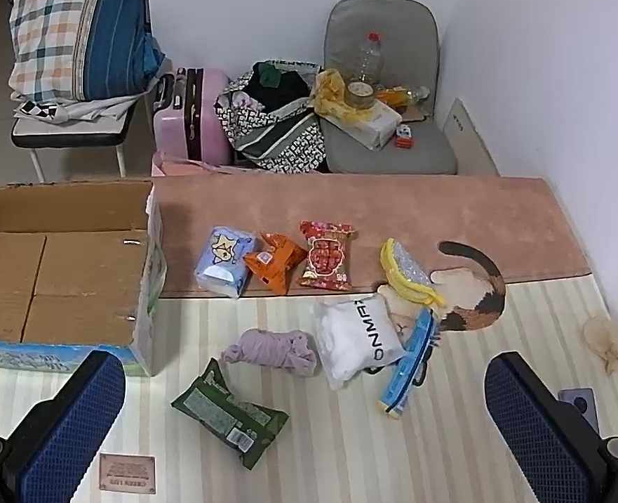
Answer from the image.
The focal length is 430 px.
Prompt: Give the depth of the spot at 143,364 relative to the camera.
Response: roughly 0.480m

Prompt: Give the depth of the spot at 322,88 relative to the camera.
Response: roughly 1.225m

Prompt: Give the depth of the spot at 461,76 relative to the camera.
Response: roughly 1.145m

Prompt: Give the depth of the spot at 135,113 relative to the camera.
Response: roughly 1.321m

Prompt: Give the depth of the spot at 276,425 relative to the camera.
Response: roughly 0.479m

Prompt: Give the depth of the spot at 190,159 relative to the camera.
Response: roughly 1.250m

